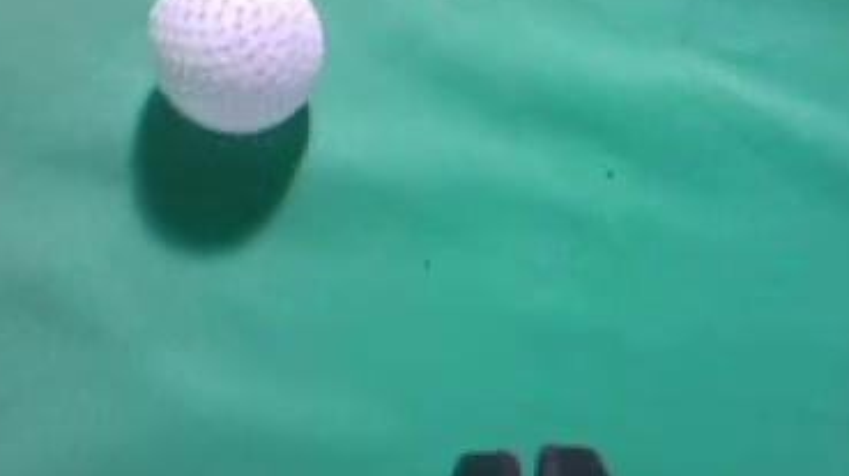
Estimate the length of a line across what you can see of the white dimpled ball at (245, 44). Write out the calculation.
Actual size ≈ 3.7 cm
Edges: (153, 44), (323, 44)
Apparent size = 323 - 153 = 170 px
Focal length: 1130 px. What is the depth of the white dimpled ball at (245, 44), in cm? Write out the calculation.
Depth = focal length · actual size / apparent size = 1130 · 3.7 / 170 = 24.6 cm
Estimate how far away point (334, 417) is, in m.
0.271
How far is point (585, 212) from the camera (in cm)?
28.8
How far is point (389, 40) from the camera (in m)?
0.293
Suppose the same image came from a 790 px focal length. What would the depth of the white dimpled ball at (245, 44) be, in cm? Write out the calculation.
Depth = focal length · actual size / apparent size = 790 · 3.7 / 170 = 17.2 cm
